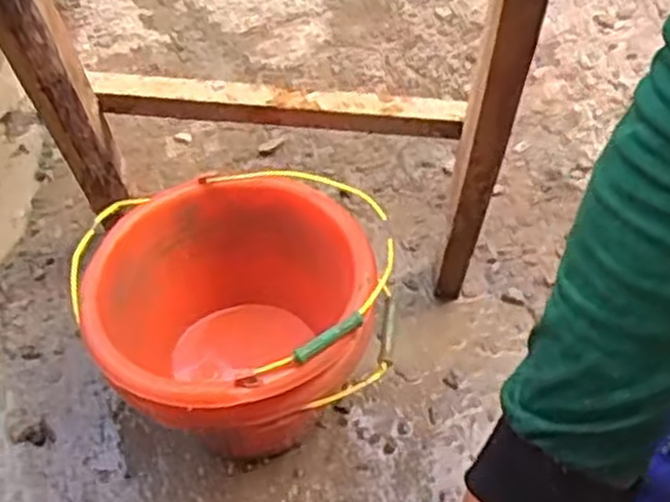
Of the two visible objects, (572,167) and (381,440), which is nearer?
(381,440)

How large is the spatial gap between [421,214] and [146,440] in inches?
20.65

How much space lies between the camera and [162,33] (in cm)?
147.4

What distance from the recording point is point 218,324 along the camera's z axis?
102.6cm

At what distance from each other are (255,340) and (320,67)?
24.04 inches

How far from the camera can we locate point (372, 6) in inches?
60.26

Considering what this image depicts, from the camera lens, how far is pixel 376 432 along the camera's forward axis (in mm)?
1028

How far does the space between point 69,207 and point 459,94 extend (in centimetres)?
70.3

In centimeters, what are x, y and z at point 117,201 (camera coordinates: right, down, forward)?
(-25.2, -5.9, 94.0)

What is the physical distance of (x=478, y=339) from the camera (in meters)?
1.131

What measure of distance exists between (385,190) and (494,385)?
0.367 m

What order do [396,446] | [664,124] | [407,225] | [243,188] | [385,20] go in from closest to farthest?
1. [664,124]
2. [243,188]
3. [396,446]
4. [407,225]
5. [385,20]

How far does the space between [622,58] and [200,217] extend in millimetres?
922

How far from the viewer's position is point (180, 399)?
29.84 inches

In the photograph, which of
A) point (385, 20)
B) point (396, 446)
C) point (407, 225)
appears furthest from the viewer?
point (385, 20)

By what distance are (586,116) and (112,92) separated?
0.850 metres

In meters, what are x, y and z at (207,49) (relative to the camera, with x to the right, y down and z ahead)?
(-0.235, -0.371, 1.464)

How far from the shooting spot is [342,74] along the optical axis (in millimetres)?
1443

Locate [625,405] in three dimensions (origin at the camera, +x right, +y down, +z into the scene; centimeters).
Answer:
(13.5, 7.1, 38.5)

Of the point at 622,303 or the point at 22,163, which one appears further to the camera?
the point at 22,163

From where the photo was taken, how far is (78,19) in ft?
4.853

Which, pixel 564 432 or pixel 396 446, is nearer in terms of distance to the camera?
pixel 564 432

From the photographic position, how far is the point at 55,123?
842mm
